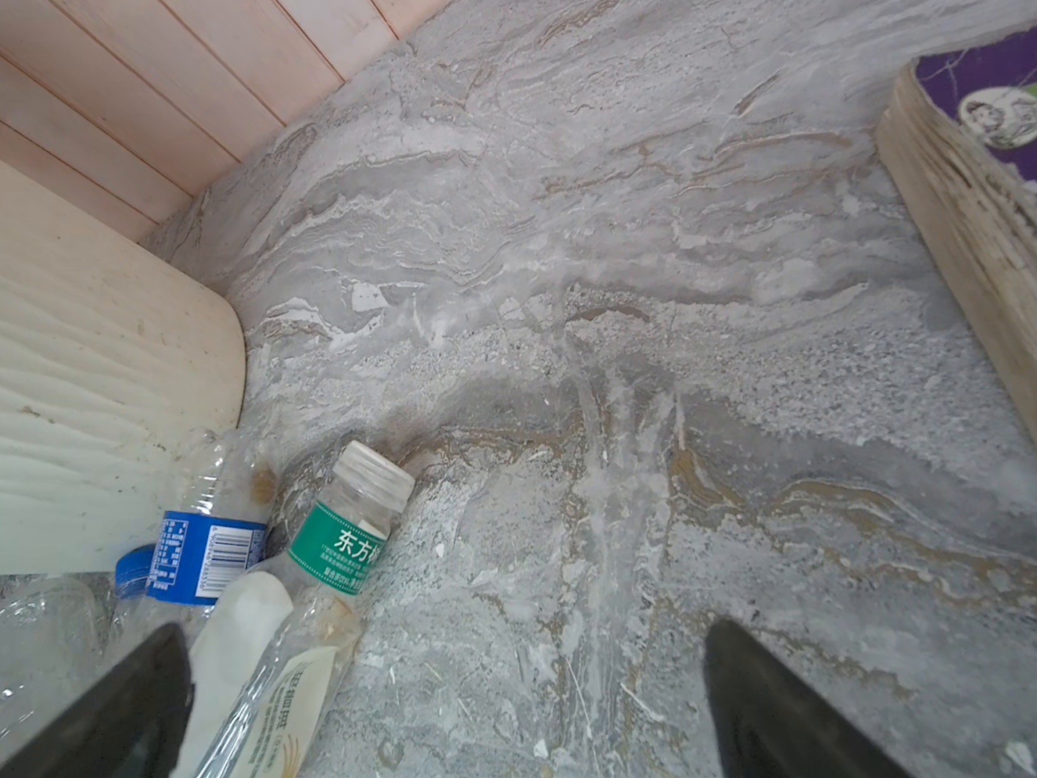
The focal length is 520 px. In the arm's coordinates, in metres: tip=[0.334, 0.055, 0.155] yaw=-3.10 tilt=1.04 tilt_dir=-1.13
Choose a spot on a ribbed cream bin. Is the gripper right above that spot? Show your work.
Ribbed cream bin: at (51, 356)
Where the gripper would land: (642, 636)
Gap right in the picture ≈ -0.251 m
Gap up in the picture ≈ 0.126 m
Picture right, in the arm's axes = (cos(yaw), sin(yaw)) = (cos(-3.10), sin(-3.10)) = (-0.999, -0.042)
Picture up, in the arm's axes = (-sin(yaw), cos(yaw)) = (0.042, -0.999)
Move = gap right * picture right + gap up * picture up = -0.251 * (-0.999, -0.042) + 0.126 * (0.042, -0.999) = (0.256, -0.115) m
Target = tip + move = (0.334, 0.055) + (0.256, -0.115) = (0.590, -0.060) m
Length of the move = sqrt(0.256^2 + (-0.115)^2) = 0.281 m
Lined up (within 0.02 m)? 0.281 >= 0.02, so no
